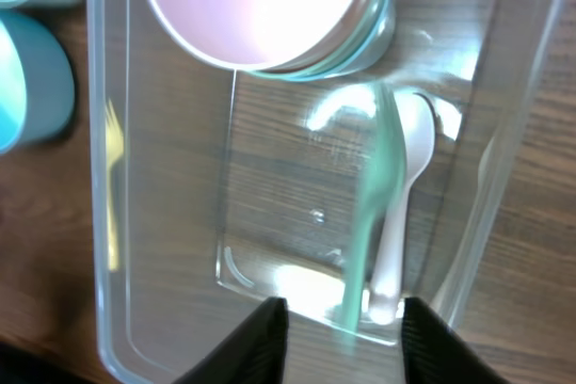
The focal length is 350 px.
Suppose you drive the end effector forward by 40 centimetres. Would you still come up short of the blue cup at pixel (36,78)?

no

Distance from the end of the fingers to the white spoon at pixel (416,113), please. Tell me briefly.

I'd put it at 15.5 centimetres.

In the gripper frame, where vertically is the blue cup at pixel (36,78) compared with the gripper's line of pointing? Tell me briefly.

Move 4.2 centimetres up.

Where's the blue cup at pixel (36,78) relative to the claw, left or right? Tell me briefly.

Left.

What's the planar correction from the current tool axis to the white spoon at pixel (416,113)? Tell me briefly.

It's 4.8 centimetres right and 2.5 centimetres up.

